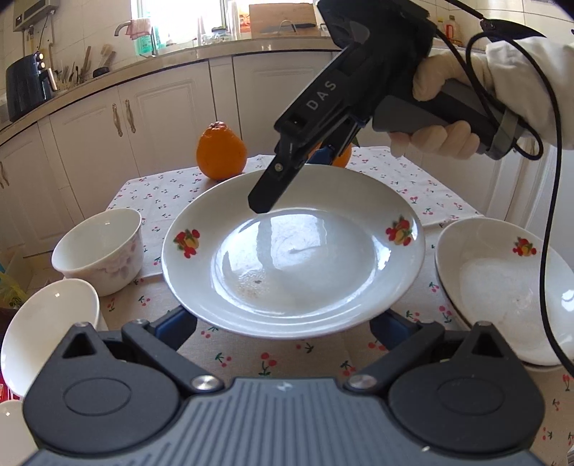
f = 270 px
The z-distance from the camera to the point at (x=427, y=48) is 0.131 metres.
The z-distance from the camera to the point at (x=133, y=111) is 0.843 metres.
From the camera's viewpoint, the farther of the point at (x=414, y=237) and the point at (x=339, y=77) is the point at (x=414, y=237).
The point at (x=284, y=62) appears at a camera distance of 0.854 metres.
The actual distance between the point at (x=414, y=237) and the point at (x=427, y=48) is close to 0.136 metres.
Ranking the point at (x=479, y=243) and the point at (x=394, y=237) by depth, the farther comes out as the point at (x=479, y=243).
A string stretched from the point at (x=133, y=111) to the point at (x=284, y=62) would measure 0.619 metres.
